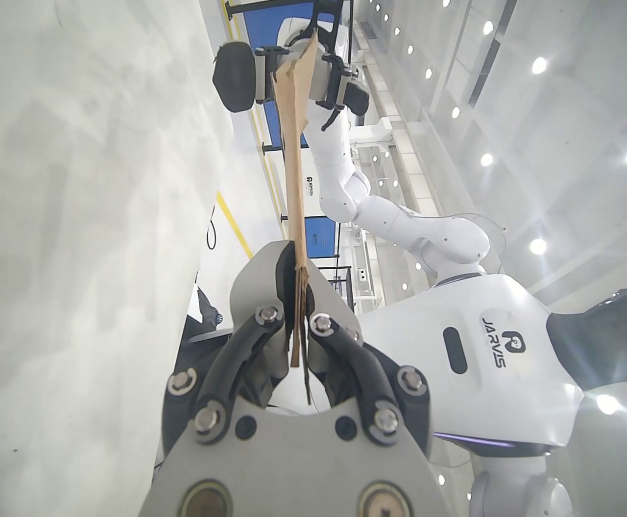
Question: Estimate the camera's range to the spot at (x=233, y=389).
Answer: Approximately 0.067 meters.

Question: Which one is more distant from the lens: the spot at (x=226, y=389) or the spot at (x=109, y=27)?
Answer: The spot at (x=109, y=27).

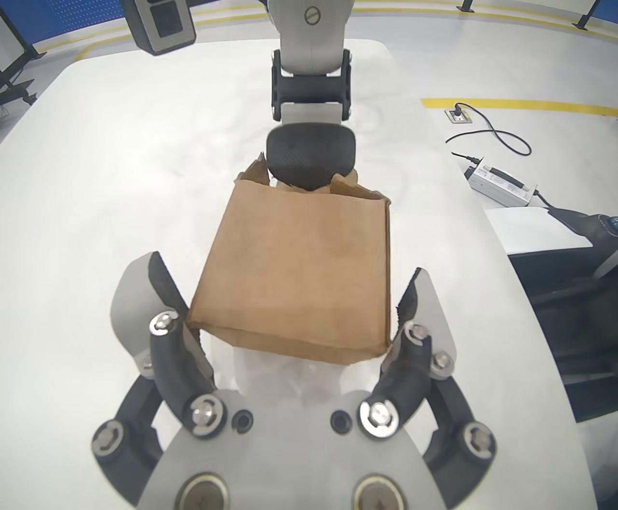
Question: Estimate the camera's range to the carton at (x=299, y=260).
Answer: Approximately 0.105 meters.

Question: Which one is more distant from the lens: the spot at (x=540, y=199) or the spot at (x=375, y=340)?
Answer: The spot at (x=540, y=199).

